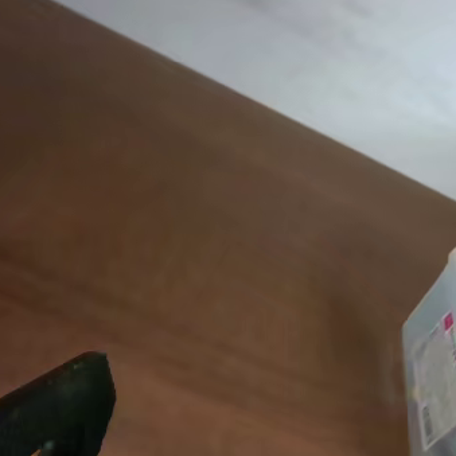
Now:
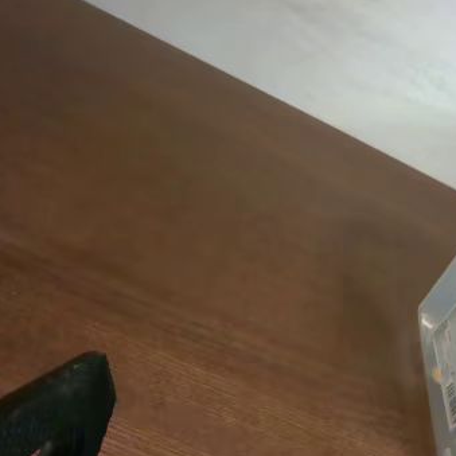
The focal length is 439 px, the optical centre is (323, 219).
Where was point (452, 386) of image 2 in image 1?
[428, 408]
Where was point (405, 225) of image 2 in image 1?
[396, 238]
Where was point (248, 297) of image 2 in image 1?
[235, 321]
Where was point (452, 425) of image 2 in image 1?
[426, 447]
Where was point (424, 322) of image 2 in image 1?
[407, 341]
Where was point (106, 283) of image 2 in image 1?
[100, 312]
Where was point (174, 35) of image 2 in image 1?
[171, 48]
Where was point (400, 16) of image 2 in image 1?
[393, 30]
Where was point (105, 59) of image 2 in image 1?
[103, 78]
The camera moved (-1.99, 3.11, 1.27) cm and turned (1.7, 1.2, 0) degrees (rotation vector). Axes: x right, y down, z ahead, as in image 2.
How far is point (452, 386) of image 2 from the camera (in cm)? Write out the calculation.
Match in image 1: (428, 408)
Lens distortion: small
Corrected for the turn = (428, 408) rotated by (-1.7, -1.2, 0) degrees = (420, 423)
Disparity in y = 423 − 386 = 37 px
Pixels from centre = 423 − 219 = 204 px
Depth = (focal length × move down − pixels from centre × move ahead) ÷ disparity = (439 × 3.11 − 204 × 1.27) ÷ 37 = (1365.29 − 259.08) ÷ 37 = 1106.21 ÷ 37 = 29.9 cm
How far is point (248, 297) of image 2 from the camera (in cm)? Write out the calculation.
Match in image 1: (235, 321)
Lens distortion: small
Corrected for the turn = (235, 321) rotated by (-1.7, -1.2, 0) degrees = (225, 335)
Disparity in y = 335 − 297 = 38 px
Pixels from centre = 335 − 219 = 116 px
Depth = (focal length × move down − pixels from centre × move ahead) ÷ disparity = (439 × 3.11 − 116 × 1.27) ÷ 38 = (1365.29 − 147.32) ÷ 38 = 1217.97 ÷ 38 = 32.1 cm
